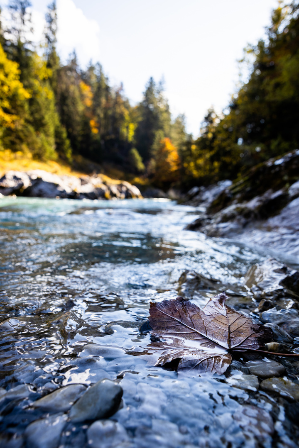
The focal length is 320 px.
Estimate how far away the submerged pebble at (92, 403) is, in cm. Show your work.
Edge pixels: (114, 381), (73, 422)
Real size ≈ 5.2 cm
Apparent size = √((114 - 73)² + (422 - 381)²) = 58 px
Depth = focal length · real size / apparent size = 320 · 5.2 / 58 = 28.7 cm
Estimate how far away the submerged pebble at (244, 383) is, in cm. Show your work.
Edge pixels: (225, 379), (259, 384)
Real size ≈ 3.4 cm
Apparent size = √((259 - 225)² + (384 - 379)²) = 34 px
Depth = focal length · real size / apparent size = 320 · 3.4 / 34 = 32.0 cm
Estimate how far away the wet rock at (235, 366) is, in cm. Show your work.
Edge pixels: (225, 371), (249, 372)
Real size ≈ 2.5 cm
Apparent size = √((249 - 225)² + (372 - 371)²) = 24 px
Depth = focal length · real size / apparent size = 320 · 2.5 / 24 = 33.3 cm
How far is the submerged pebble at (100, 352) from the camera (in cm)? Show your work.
Edge pixels: (80, 352), (127, 356)
Real size ≈ 5.3 cm
Apparent size = √((127 - 80)² + (356 - 352)²) = 47 px
Depth = focal length · real size / apparent size = 320 · 5.3 / 47 = 36.1 cm
